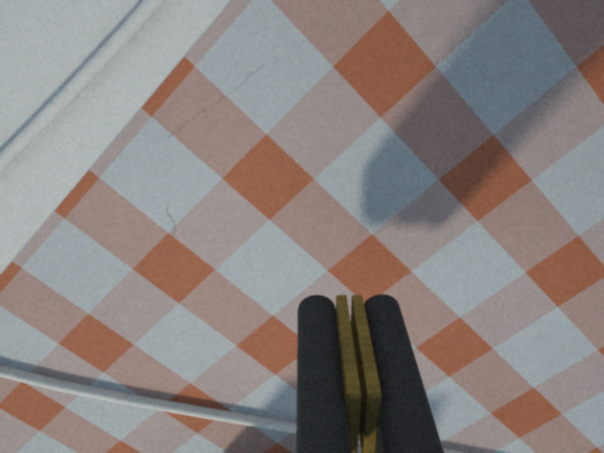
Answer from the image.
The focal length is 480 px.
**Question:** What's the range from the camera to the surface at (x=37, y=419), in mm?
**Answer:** approximately 161 mm

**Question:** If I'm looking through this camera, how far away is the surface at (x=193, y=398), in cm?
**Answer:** approximately 15.5 cm

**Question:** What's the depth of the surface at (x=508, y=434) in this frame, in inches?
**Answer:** approximately 6.3 in

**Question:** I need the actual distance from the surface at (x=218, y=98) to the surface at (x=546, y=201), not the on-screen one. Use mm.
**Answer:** approximately 84 mm

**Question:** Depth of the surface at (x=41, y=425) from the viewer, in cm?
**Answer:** approximately 16.2 cm

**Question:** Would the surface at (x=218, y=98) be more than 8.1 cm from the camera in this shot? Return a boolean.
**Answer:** true

